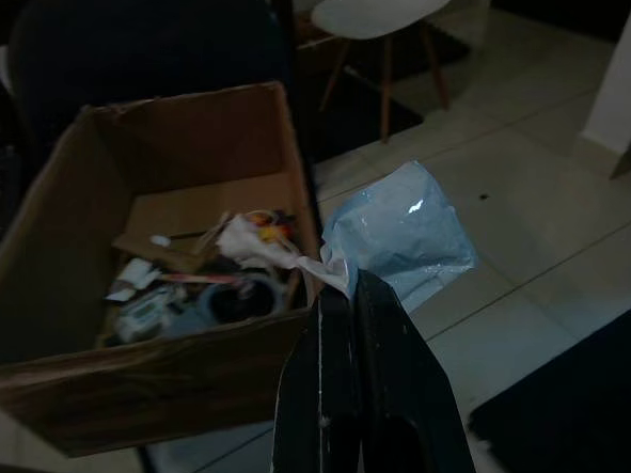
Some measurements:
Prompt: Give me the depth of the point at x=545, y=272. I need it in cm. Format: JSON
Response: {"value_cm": 105.9}

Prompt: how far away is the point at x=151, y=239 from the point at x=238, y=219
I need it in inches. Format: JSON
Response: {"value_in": 7.2}

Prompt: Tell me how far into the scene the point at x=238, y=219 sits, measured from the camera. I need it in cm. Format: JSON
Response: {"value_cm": 57.3}

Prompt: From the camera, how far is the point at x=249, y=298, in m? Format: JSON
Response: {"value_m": 0.493}

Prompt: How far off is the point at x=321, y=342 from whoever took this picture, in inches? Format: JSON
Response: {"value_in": 3.1}

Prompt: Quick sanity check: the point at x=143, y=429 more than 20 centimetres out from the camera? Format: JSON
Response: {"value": true}

